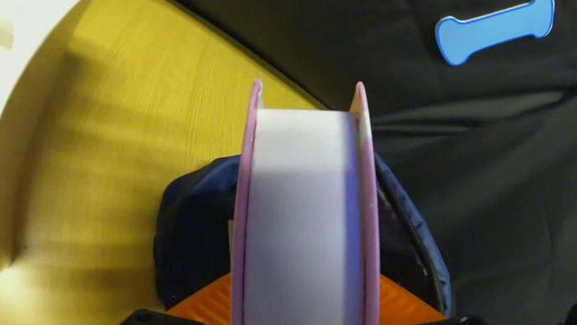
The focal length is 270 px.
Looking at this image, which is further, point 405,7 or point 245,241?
point 405,7

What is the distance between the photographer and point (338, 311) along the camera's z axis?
0.077m

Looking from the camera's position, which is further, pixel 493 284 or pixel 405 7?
pixel 493 284

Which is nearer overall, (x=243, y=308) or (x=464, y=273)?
(x=243, y=308)

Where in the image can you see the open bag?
[192, 220]

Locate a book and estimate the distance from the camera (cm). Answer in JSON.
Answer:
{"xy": [300, 246], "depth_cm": 8.7}

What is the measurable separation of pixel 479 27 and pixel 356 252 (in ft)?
1.555

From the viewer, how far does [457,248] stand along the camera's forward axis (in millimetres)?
756

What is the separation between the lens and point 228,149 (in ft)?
1.257

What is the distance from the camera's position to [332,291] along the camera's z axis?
80mm

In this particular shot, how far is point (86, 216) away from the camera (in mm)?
202

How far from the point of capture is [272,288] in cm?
8.1

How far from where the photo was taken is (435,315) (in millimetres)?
77

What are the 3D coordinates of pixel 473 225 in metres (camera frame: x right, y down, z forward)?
(0.552, 0.225, 0.648)

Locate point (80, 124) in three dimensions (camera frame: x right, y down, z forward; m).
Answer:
(-0.219, -0.040, 0.214)

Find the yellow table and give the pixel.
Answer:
(125, 95)

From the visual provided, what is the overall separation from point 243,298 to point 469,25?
49.6 centimetres

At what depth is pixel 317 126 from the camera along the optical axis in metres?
0.103

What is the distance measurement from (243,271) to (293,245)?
2.1 cm

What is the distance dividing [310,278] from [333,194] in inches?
1.36
